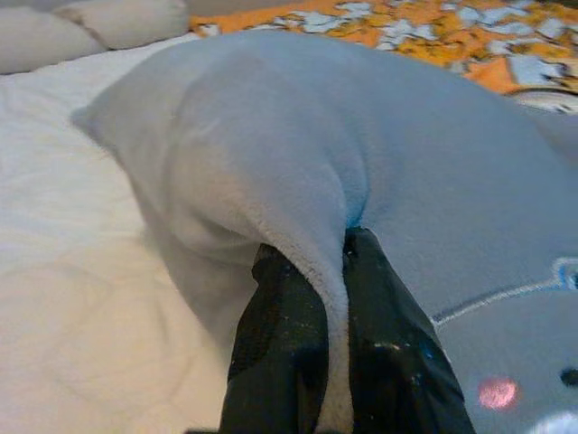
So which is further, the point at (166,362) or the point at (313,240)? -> the point at (166,362)
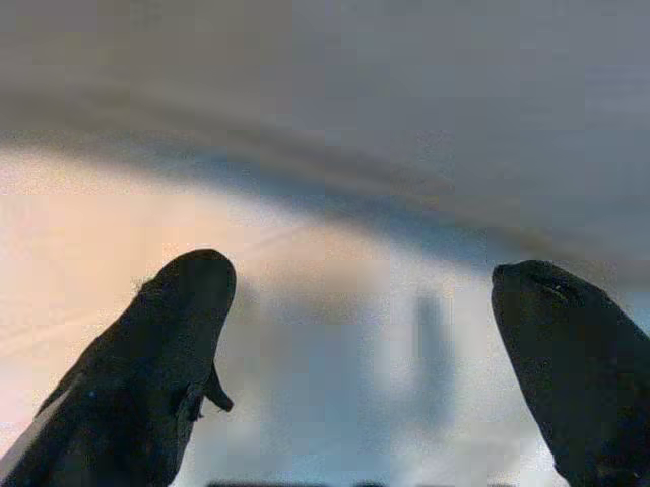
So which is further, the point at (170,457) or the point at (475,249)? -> the point at (475,249)
